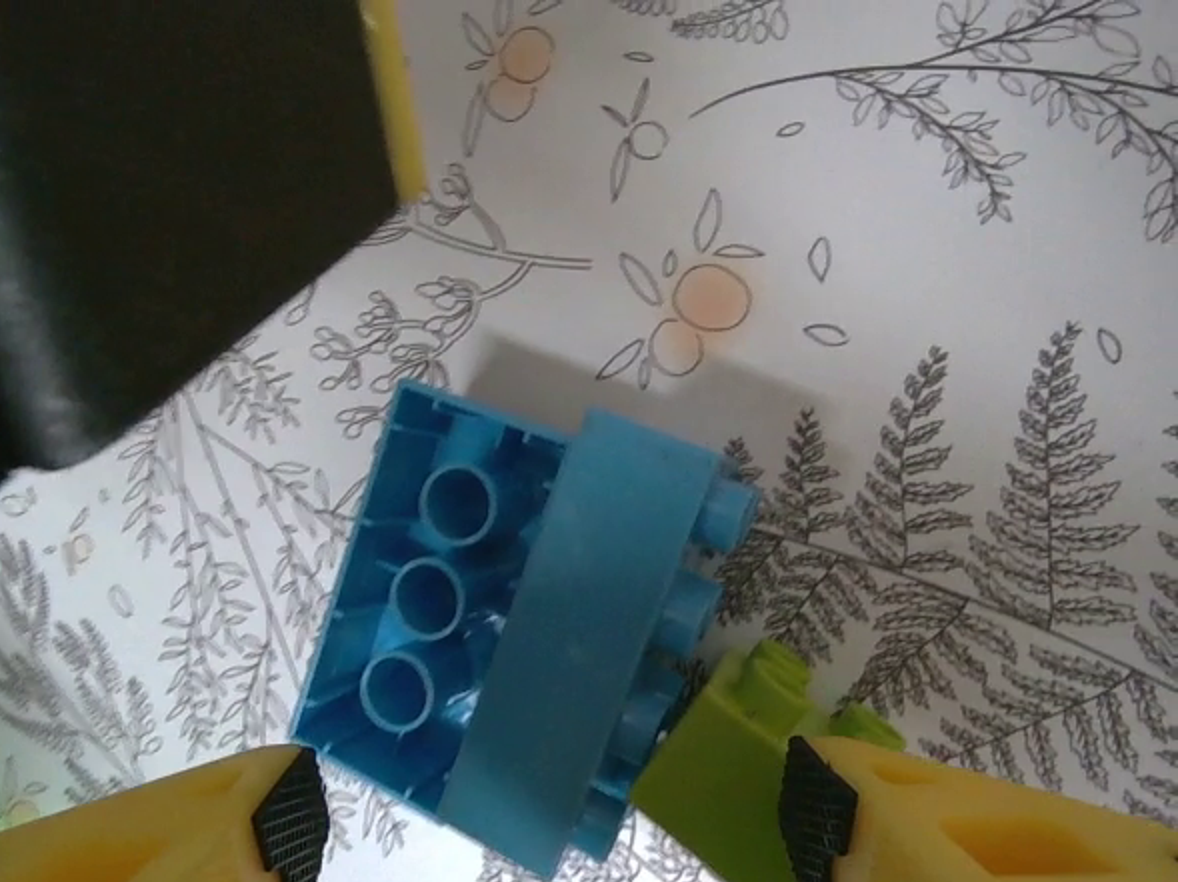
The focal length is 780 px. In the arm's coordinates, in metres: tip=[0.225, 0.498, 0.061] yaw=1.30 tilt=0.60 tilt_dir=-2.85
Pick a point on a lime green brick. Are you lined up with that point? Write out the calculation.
Lime green brick: pixel (739, 769)
Going straight down, the gripper lands at: (598, 735)
Gap right in the picture ≈ 0.019 m
Gap up in the picture ≈ -0.003 m
Picture right, in the arm's axes = (cos(yaw), sin(yaw)) = (cos(1.30), sin(1.30)) = (0.267, 0.964)
Picture up, in the arm's axes = (-sin(yaw), cos(yaw)) = (-0.964, 0.267)
Move = gap right * picture right + gap up * picture up = 0.019 * (0.267, 0.964) + (-0.003) * (-0.964, 0.267) = (0.008, 0.018) m
New position = tip + move = (0.225, 0.498) + (0.008, 0.018) = (0.233, 0.516) m
Distance to move = sqrt(0.008^2 + 0.018^2) = 0.01970 m
Lined up (within 0.02 m)? 0.01970 < 0.02, so yes
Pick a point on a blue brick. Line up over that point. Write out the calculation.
Blue brick: pixel (501, 663)
Going straight down, the gripper lands at: (598, 735)
Gap right in the picture ≈ -0.014 m
Gap up in the picture ≈ 0.011 m
Picture right, in the arm's axes = (cos(yaw), sin(yaw)) = (cos(1.30), sin(1.30)) = (0.267, 0.964)
Picture up, in the arm's axes = (-sin(yaw), cos(yaw)) = (-0.964, 0.267)
Move = gap right * picture right + gap up * picture up = -0.014 * (0.267, 0.964) + 0.011 * (-0.964, 0.267) = (-0.014, -0.011) m
New position = tip + move = (0.225, 0.498) + (-0.014, -0.011) = (0.211, 0.487) m
Distance to move = sqrt((-0.014)^2 + (-0.011)^2) = 0.018 m
Lined up already (within 0.02 m)? 0.018 < 0.02, so yes
